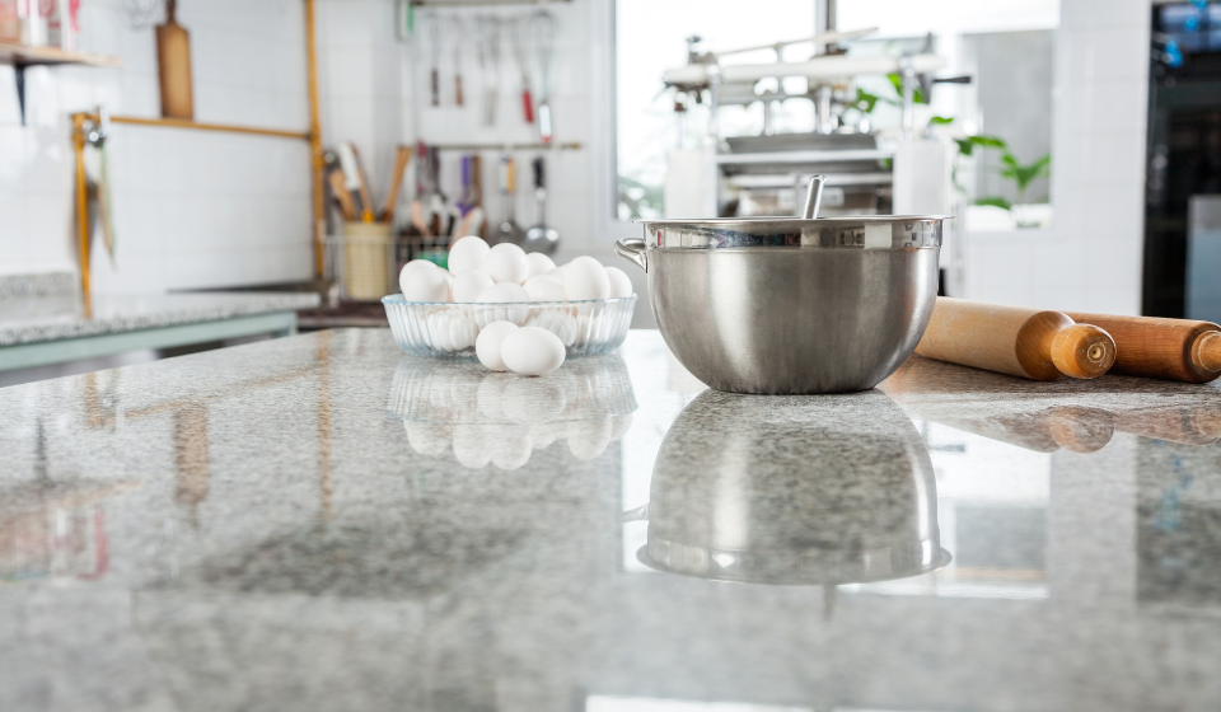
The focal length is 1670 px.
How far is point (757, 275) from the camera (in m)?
1.37
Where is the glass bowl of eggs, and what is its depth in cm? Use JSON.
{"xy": [509, 298], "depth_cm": 162.3}
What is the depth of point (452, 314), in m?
1.62
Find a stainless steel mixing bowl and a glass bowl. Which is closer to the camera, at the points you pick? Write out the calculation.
Stainless steel mixing bowl: pixel (790, 295), depth ≈ 136.8 cm
Glass bowl: pixel (471, 317), depth ≈ 162.0 cm
Compare the depths: 136.8 < 162.0
Answer: stainless steel mixing bowl
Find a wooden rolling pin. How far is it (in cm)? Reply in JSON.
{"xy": [1015, 340], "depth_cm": 146.8}
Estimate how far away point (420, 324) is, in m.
1.64
